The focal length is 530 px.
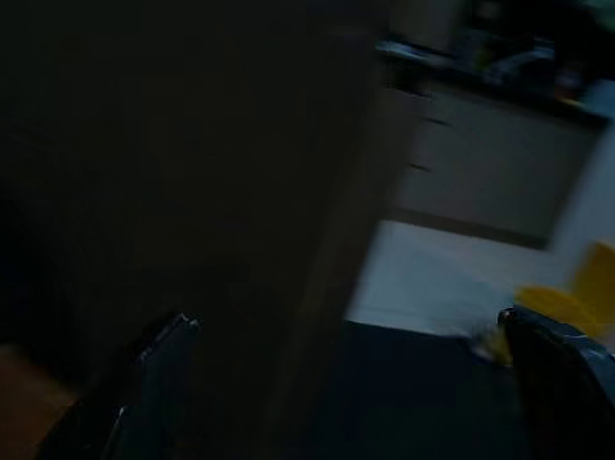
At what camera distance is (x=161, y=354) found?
91mm

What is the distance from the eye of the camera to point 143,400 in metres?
0.079

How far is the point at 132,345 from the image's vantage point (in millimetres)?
92

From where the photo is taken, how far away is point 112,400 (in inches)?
2.99

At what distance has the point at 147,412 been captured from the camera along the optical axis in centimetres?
8.0

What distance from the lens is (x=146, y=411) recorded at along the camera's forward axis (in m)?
0.080

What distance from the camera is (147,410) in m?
0.080
